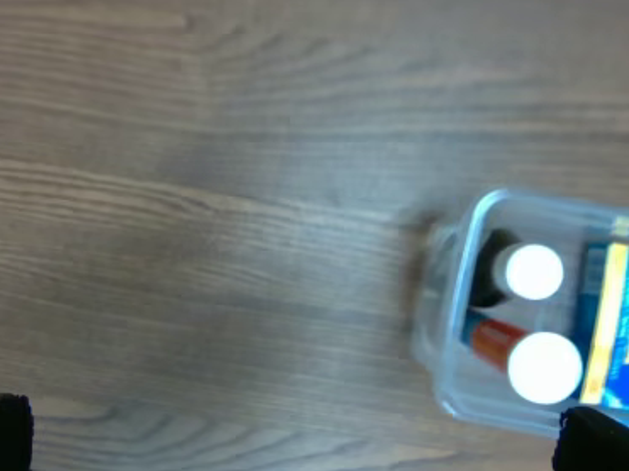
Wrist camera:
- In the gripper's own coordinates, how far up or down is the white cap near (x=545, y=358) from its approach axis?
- Go 3.9 inches down.
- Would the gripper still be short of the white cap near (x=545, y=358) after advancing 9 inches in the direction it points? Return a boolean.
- False
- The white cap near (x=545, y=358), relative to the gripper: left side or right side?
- Pretty sure it's right.
